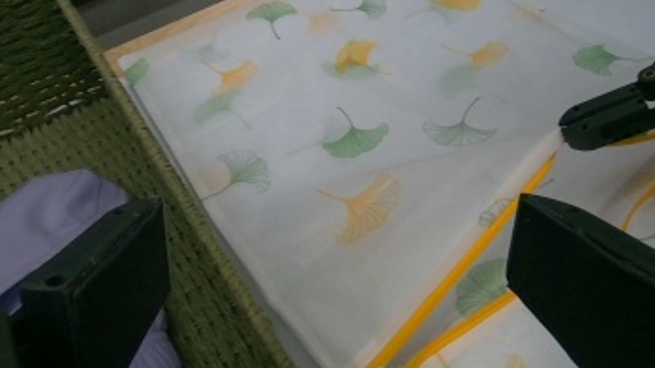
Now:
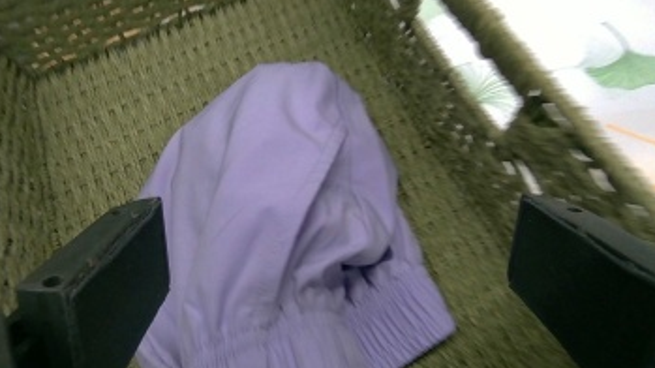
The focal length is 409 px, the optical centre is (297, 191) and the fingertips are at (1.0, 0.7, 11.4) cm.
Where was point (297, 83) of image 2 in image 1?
[59, 188]
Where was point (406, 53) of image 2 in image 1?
[156, 157]
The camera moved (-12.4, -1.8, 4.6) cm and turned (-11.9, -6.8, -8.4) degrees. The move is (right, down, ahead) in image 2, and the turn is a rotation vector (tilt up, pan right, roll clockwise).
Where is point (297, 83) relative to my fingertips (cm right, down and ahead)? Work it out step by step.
Match in image 1: (59, 188)
Lens distortion: small
With the camera's turn undone = (59, 188) rotated by (11.9, 6.8, 8.4) degrees = (123, 74)
Shift in x = 123 − 297 = -174 px
Pixels from centre = 123 − 297 = -174 px
Depth = (focal length × move right − pixels from centre × move ahead) / shift = (409 × (-12.4) − (-174) × 4.6) / (-174) = (-5071.6 − (-800.4)) / (-174) = -4271.2 / (-174) = 24.5 cm
Right of the camera = (x − centre x) × depth / focal length = (297 − 297) × 24.5 / 409 = 0.0 cm
Down from the camera = (y − centre y) × depth / focal length = (83 − 191) × 24.5 / 409 = -6.5 cm
Offset = (right, down, depth) − fingertips = (0.0, -6.5, 24.5) − (1.0, 0.7, 11.4) = (-1.0, -7.2, 13.1) cm
Would closing now pinch that exact spot? no
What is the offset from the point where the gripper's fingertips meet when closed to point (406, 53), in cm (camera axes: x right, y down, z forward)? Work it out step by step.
Match in image 1: (156, 157)
Lens distortion: small
With the camera's turn undone = (156, 157) rotated by (11.9, 6.8, 8.4) degrees = (216, 54)
Shift in x = 216 − 406 = -190 px
Pixels from centre = 216 − 297 = -81 px
Depth = (focal length × move right − pixels from centre × move ahead) / shift = (409 × (-12.4) − (-81) × 4.6) / (-190) = (-5071.6 − (-372.6)) / (-190) = -4699 / (-190) = 24.7 cm
Right of the camera = (x − centre x) × depth / focal length = (406 − 297) × 24.7 / 409 = 6.6 cm
Down from the camera = (y − centre y) × depth / focal length = (53 − 191) × 24.7 / 409 = -8.3 cm
Offset = (right, down, depth) − fingertips = (6.6, -8.3, 24.7) − (1.0, 0.7, 11.4) = (5.6, -9.0, 13.3) cm
Would closing now pinch that exact spot? no
